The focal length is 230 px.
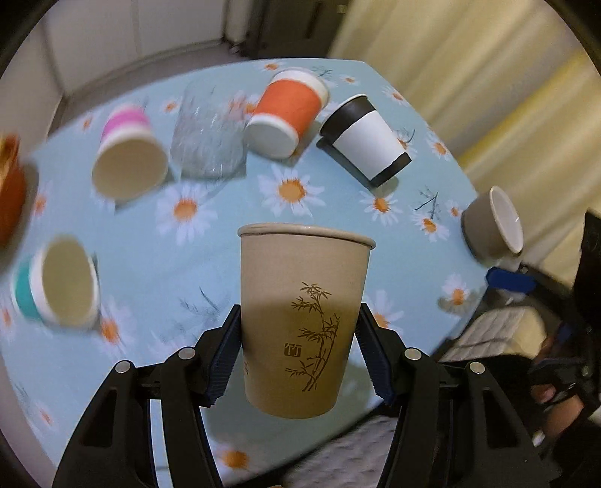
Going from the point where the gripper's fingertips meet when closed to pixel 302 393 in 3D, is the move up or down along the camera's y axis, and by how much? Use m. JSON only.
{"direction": "down", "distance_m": 0.028}

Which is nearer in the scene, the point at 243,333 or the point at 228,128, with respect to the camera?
the point at 243,333

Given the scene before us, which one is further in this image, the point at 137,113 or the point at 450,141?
the point at 450,141

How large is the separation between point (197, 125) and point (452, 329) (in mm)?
349

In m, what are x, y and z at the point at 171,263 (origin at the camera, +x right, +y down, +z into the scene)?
(-0.112, 0.011, 0.178)

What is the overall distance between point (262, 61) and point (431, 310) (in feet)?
1.49

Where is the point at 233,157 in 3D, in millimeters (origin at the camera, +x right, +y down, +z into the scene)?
(-67, -92, 209)

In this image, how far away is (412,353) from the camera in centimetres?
7.6

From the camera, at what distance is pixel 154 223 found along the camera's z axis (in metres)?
0.18

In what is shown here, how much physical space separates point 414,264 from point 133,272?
0.29 metres

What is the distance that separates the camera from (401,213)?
25.9 centimetres

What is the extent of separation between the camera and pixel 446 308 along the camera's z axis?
23.6 cm

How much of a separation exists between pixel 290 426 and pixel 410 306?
0.17 m

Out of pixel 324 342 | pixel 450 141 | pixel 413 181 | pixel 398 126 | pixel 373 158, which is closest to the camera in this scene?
pixel 324 342

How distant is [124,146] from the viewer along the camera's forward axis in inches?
5.12

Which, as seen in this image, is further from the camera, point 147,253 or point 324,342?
point 147,253

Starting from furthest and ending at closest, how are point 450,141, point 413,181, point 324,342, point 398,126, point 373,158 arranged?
point 450,141 → point 398,126 → point 413,181 → point 373,158 → point 324,342

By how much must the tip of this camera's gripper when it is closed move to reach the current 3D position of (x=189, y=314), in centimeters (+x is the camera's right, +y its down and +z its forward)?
(-9.2, 1.7, 3.9)

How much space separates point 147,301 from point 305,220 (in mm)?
165

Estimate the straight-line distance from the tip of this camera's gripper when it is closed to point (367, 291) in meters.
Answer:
0.11

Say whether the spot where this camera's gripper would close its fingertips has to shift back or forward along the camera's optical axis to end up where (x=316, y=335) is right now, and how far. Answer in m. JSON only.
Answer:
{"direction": "back", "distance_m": 0.042}

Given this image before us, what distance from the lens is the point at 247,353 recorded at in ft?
0.32

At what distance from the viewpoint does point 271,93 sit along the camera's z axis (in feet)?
0.64

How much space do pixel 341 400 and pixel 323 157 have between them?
25.6cm

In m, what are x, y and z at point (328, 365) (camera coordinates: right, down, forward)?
(0.012, 0.050, 0.092)

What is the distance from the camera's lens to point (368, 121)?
204 millimetres

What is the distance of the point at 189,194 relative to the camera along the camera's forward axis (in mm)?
200
